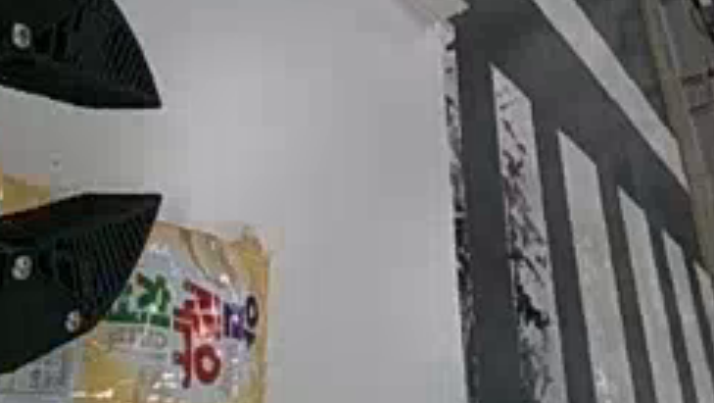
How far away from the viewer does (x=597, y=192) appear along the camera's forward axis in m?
3.64

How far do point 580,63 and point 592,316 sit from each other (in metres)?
1.81

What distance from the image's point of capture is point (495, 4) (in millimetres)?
3114

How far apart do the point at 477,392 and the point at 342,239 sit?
67.63 inches

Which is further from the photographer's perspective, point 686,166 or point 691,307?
point 686,166

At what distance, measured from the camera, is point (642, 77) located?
18.669 feet

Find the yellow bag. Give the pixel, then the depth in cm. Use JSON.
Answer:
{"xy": [227, 386], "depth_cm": 28.1}

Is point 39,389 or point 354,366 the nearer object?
point 39,389

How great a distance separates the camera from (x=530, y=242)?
8.822 ft

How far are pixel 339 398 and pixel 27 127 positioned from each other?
25.8 cm

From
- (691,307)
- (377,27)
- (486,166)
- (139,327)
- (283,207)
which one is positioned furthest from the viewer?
(691,307)

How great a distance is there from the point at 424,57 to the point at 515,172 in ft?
7.22

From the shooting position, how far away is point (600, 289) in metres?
3.27

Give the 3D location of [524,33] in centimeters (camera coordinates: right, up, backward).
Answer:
(90.0, 90.3, -337.2)

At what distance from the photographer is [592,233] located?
338.6cm

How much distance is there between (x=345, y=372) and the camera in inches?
17.60

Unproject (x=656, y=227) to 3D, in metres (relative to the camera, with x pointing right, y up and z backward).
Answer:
(2.125, -0.183, -4.557)

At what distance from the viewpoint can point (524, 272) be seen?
2577mm
